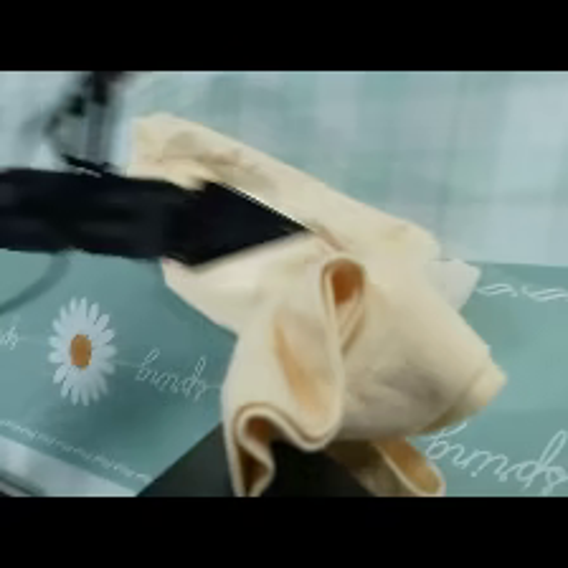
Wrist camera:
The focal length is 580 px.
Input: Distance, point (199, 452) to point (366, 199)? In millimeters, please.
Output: 348 millimeters
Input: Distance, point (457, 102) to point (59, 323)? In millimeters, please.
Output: 489 millimeters
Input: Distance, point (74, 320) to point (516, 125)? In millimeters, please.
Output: 490 millimeters
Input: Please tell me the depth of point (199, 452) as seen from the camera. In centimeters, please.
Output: Close to 15.6 centimeters.
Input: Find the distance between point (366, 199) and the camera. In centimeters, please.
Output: Depth: 46.0 centimeters.
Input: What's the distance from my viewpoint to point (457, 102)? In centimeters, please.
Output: Roughly 41.8 centimeters.
